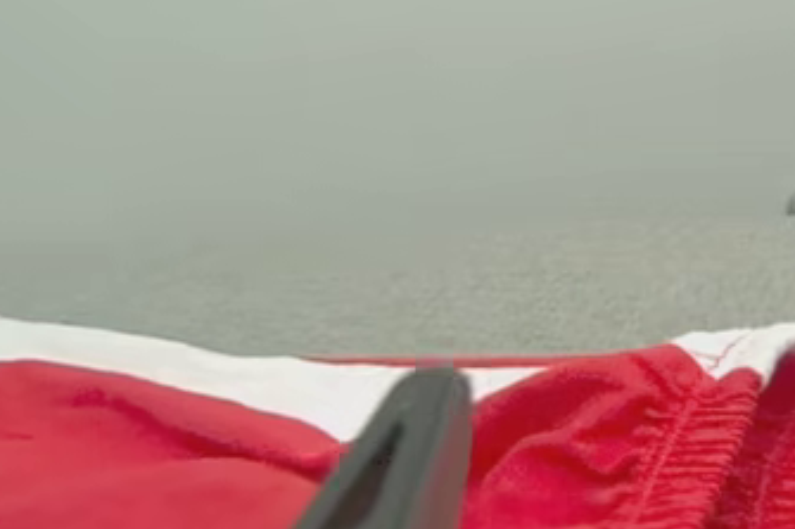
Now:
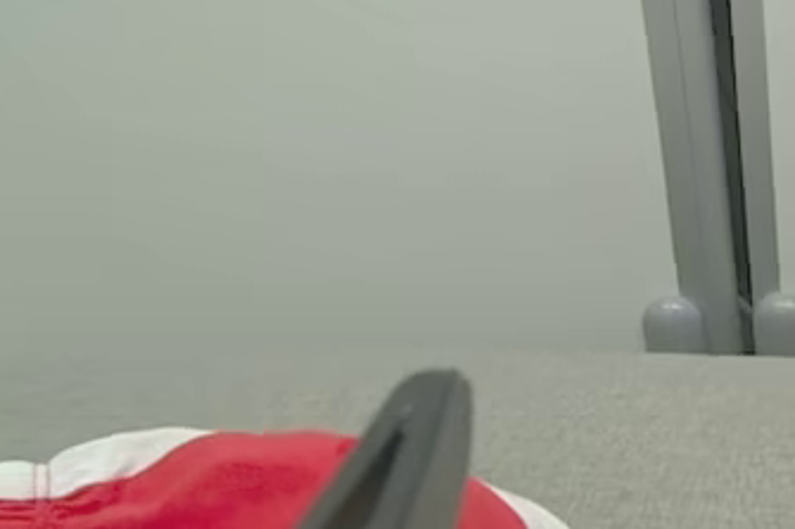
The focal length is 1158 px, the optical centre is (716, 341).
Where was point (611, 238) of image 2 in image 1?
[754, 123]
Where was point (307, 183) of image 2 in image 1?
[447, 75]
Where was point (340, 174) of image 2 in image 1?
[481, 64]
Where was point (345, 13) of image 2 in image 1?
out of view
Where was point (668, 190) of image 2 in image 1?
out of view
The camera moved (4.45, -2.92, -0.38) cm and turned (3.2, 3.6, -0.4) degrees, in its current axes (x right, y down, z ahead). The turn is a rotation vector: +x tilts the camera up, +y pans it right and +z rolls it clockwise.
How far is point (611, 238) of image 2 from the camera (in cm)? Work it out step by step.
In image 1: (754, 123)
Lens distortion: small
With the camera's turn undone = (754, 123) rotated by (-3.2, -3.6, 0.4) degrees = (682, 189)
Parallax in x = 682 - 611 = 71 px
Pixels from centre = 682 - 716 = -34 px
Depth = (focal length * move right - pixels from centre * move ahead) / parallax = (1158 * 4.45 - (-34) * (-0.38)) / 71 = (5153.1 - 12.92) / 71 = 5140.18 / 71 = 72.4 cm
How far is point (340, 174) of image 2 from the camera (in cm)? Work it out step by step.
In image 1: (481, 64)
Lens distortion: small
With the camera's turn undone = (481, 64) rotated by (-3.2, -3.6, 0.4) degrees = (409, 126)
Parallax in x = 409 - 340 = 69 px
Pixels from centre = 409 - 716 = -307 px
Depth = (focal length * move right - pixels from centre * move ahead) / parallax = (1158 * 4.45 - (-307) * (-0.38)) / 69 = (5153.1 - 116.66) / 69 = 5036.44 / 69 = 73.0 cm
